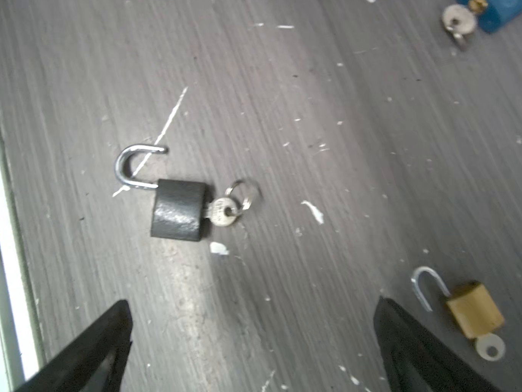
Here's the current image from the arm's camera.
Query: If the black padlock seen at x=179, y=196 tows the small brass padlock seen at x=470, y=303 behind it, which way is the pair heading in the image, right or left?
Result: Left
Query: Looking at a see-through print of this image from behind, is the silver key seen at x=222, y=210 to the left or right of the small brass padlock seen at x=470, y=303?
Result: Right
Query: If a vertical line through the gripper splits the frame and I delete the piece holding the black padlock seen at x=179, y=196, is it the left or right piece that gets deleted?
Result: Left
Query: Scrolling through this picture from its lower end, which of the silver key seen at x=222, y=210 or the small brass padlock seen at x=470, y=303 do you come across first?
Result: The small brass padlock
